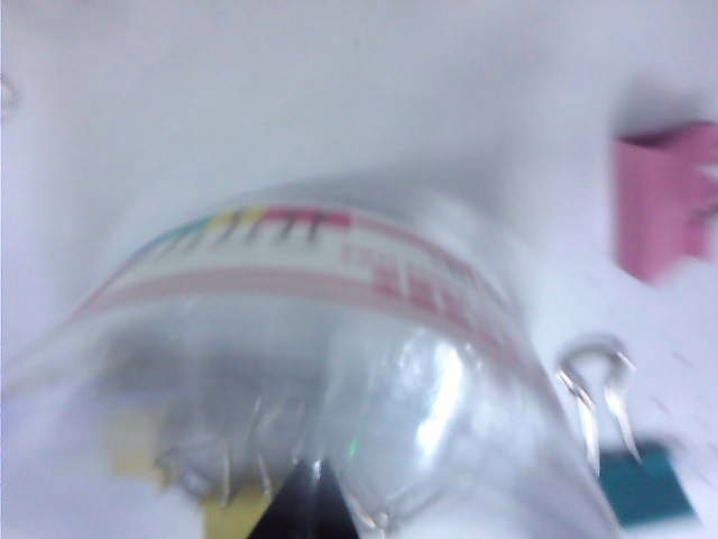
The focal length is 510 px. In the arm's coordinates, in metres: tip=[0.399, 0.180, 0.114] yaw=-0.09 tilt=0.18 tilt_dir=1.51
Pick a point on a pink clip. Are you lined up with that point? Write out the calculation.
Pink clip: pixel (666, 193)
Going straight down, the gripper lands at: (328, 399)
Error right in the image: about 0.059 m
Error up in the image: about 0.049 m
Image right, in the arm's axes = (cos(yaw), sin(yaw)) = (cos(-0.09), sin(-0.09)) = (0.996, -0.090)
Image up, in the arm's axes = (-sin(yaw), cos(yaw)) = (0.090, 0.996)
Move = error right * image right + error up * image up = 0.059 * (0.996, -0.090) + 0.049 * (0.090, 0.996) = (0.063, 0.043) m
New position = tip + move = (0.399, 0.180) + (0.063, 0.043) = (0.462, 0.223) m
Length of the move = sqrt(0.063^2 + 0.043^2) = 0.076 m
Lined up (within 0.02 m)? 0.076 >= 0.02, so no
